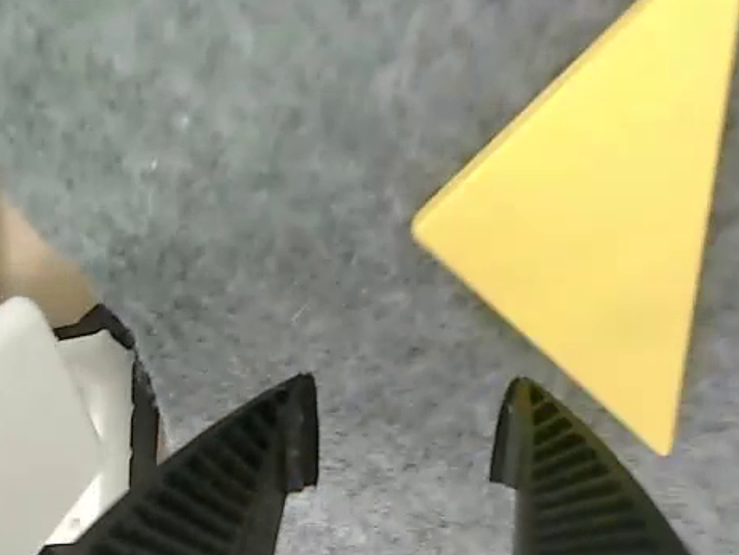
Q: Point <669, 413> closer than point <629, 31>? Format: JSON
A: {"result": false}
Q: what is distance of the yellow triangle at pixel <602, 221> to the camera
[inches] Format: JSON
A: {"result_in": 5.2}
Q: I'd like the distance from the camera to point <104, 87>. [inches] Format: JSON
A: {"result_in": 5.6}
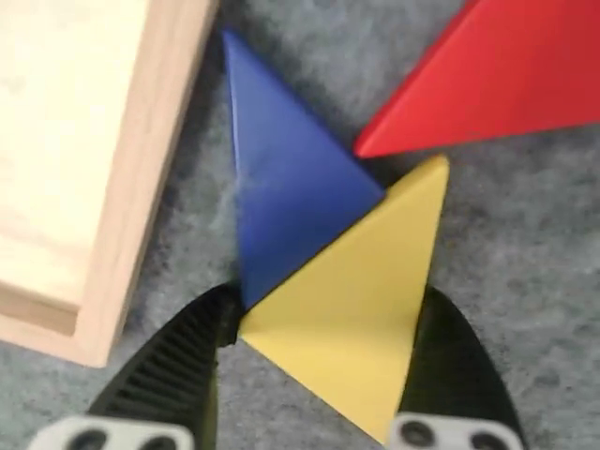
Q: The red triangle at pixel <497, 84> closer than the yellow triangle at pixel <347, 310>? Format: JSON
A: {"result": true}
Q: what is distance of the dark blue triangle at pixel <282, 179> to the camera
[inches] Format: JSON
A: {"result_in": 3.8}
Q: I'd like the distance from the camera to point <451, 116>. [inches] Format: JSON
A: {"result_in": 3.4}
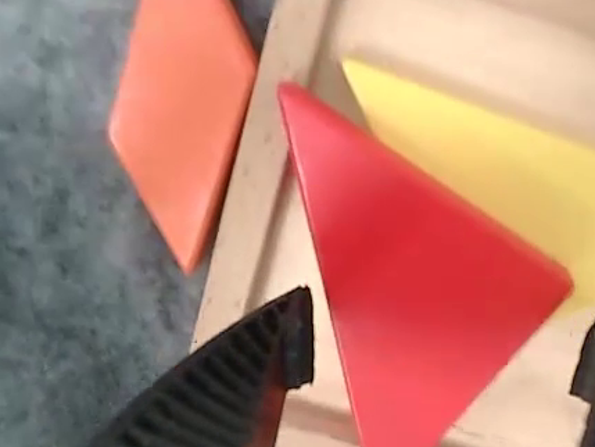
Q: what is distance of point <468, 163> to the camera
[inches] Format: JSON
A: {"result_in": 4.9}
Q: I'd like the distance from the camera to point <67, 382>. [inches] Format: JSON
A: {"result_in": 6.6}
